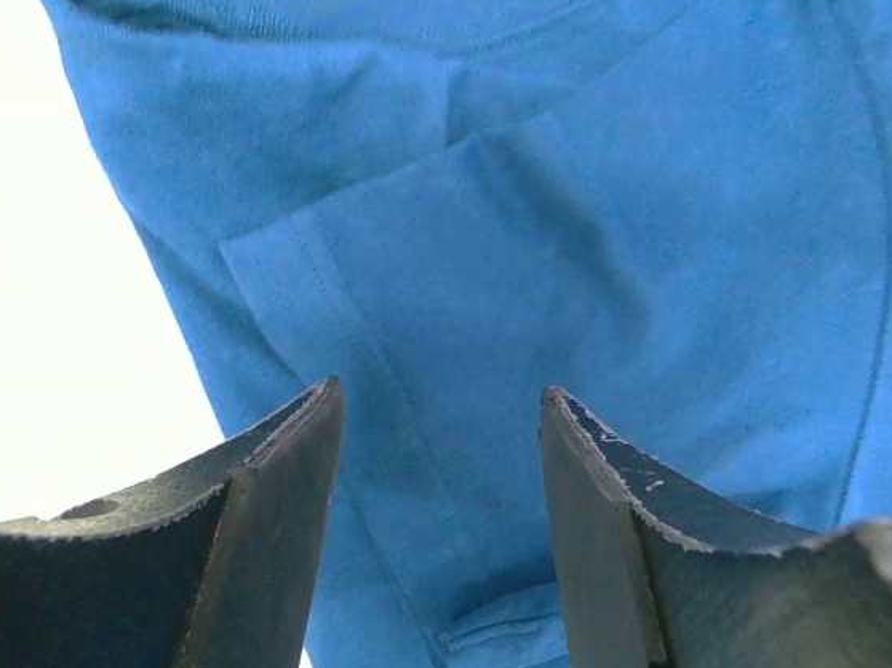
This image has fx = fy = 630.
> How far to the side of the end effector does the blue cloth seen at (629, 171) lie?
Right 0.055 meters.
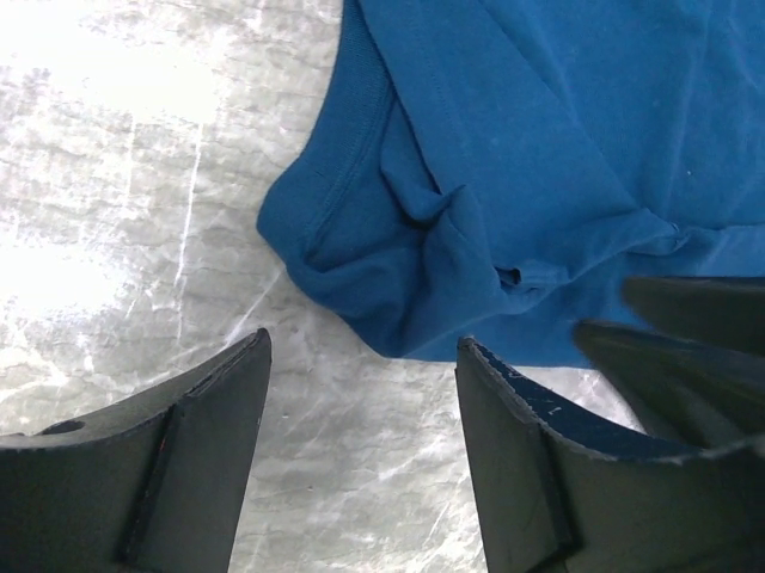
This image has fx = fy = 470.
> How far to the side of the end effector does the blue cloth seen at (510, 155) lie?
Right 0.067 meters.
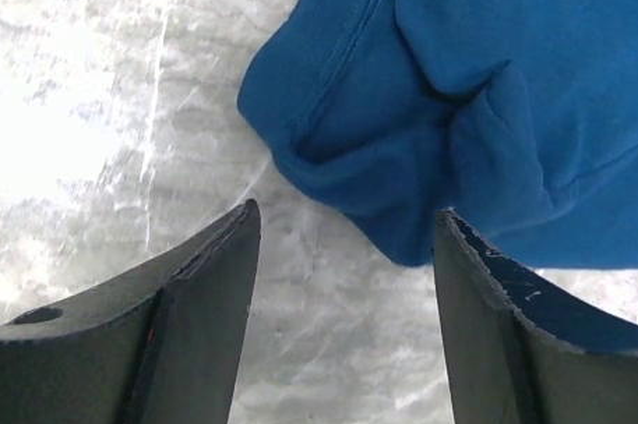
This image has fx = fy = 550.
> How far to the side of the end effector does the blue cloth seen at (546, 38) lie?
Right 0.072 meters.
